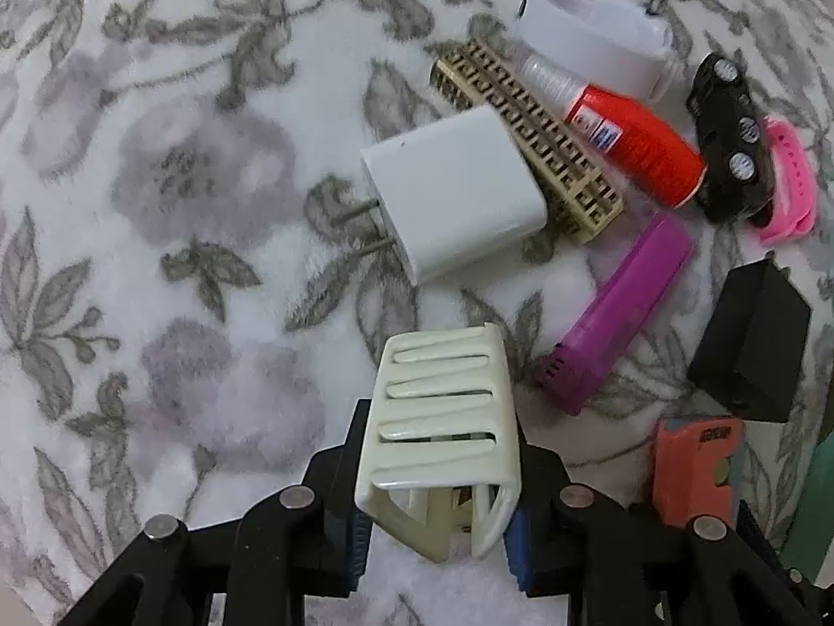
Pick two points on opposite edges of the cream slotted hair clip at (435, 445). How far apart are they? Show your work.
Physical size ≈ 3.0 cm
Edges: (361, 454), (518, 437)
Size in pixels = √((518 - 361)² + (454 - 437)²) = 158 px
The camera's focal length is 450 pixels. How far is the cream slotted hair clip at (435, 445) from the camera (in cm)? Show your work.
Distance from the camera = focal length × physical size / size in pixels = 450 × 3.0 / 158 = 8.5 cm
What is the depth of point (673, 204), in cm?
14.2
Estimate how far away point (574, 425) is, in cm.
14.2
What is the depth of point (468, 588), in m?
0.131
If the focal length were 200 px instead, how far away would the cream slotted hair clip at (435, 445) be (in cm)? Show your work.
Distance from the camera = focal length × physical size / size in pixels = 200 × 3.0 / 158 = 3.8 cm
